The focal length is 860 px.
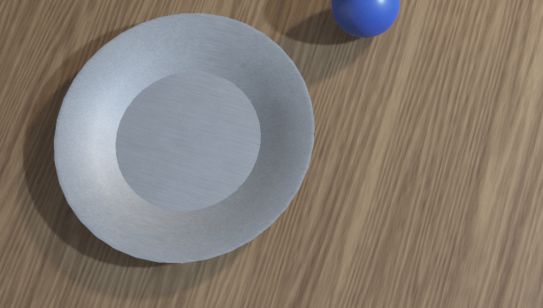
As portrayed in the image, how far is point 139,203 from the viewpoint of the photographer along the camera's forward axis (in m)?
0.698

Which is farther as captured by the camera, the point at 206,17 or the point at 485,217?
the point at 206,17

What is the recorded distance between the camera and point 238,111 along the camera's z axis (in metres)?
0.714

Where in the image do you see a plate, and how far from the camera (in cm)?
(184,138), 71.3 cm

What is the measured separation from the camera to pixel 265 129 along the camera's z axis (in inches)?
27.74

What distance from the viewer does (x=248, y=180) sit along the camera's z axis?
2.276 feet

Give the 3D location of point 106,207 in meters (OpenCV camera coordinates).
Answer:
(-0.132, 0.043, 0.692)

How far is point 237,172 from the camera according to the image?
0.698 metres

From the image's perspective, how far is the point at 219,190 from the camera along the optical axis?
69.5 centimetres

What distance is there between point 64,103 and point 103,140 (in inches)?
1.76

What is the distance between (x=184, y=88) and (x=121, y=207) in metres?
0.113

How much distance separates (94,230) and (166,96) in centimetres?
12.9

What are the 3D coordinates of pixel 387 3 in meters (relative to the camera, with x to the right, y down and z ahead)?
(0.093, -0.120, 0.681)

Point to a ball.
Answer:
(365, 3)

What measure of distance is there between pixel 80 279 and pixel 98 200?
0.064m

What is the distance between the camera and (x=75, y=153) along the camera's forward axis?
0.706 m

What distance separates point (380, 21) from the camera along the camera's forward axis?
685 mm
